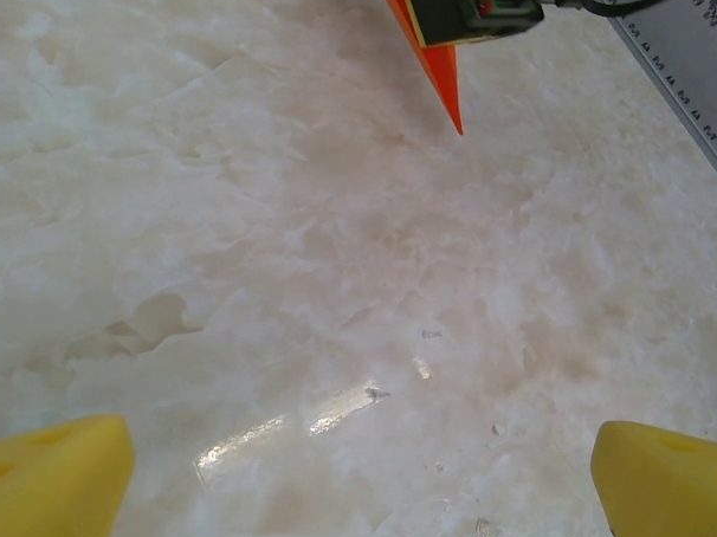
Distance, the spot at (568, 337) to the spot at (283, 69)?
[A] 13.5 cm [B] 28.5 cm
[B]
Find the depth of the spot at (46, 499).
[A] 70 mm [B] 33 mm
[A]
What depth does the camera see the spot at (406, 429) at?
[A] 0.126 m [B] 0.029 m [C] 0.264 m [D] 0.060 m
[C]
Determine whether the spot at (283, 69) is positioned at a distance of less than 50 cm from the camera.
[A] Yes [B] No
[A]
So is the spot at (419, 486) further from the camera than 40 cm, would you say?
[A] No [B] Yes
[A]
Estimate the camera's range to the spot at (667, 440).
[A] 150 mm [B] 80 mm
[B]
